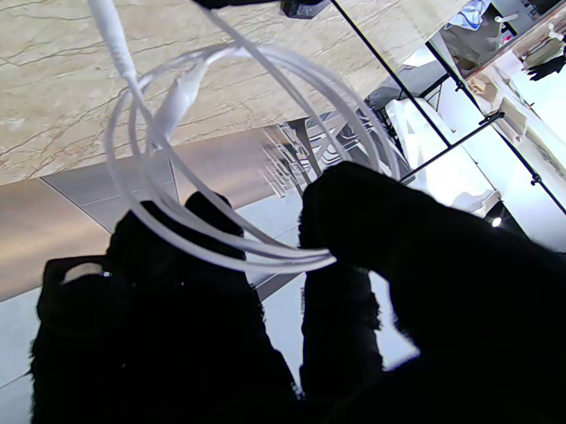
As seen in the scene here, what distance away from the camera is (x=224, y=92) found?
525 millimetres

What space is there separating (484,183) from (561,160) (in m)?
1.549

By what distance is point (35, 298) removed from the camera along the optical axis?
404 mm

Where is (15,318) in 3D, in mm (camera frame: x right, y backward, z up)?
(-311, -381, -125)

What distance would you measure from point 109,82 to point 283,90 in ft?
1.153

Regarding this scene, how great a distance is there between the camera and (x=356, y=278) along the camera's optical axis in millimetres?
120

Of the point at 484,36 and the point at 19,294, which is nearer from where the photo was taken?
the point at 19,294

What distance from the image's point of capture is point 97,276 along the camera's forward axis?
0.079 m

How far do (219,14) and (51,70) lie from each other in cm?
17.9

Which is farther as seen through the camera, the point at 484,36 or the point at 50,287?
the point at 484,36

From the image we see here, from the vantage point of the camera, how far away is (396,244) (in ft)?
0.231

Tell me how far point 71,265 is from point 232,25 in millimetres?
395

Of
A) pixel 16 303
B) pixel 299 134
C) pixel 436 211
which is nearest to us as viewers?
pixel 436 211

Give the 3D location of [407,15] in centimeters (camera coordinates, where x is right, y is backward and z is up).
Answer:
(22.8, -68.5, 36.6)

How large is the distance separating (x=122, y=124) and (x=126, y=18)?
0.541 feet

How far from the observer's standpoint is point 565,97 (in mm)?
2936

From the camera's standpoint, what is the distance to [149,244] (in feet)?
0.309

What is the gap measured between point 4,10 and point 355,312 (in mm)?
309

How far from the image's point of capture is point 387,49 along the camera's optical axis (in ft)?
2.534

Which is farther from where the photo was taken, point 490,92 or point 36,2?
point 490,92

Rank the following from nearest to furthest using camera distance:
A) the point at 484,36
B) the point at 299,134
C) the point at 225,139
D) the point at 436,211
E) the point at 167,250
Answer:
the point at 436,211
the point at 167,250
the point at 225,139
the point at 299,134
the point at 484,36

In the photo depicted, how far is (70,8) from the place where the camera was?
0.263 metres

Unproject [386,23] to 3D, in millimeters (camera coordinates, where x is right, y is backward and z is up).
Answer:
(183, -656, 338)
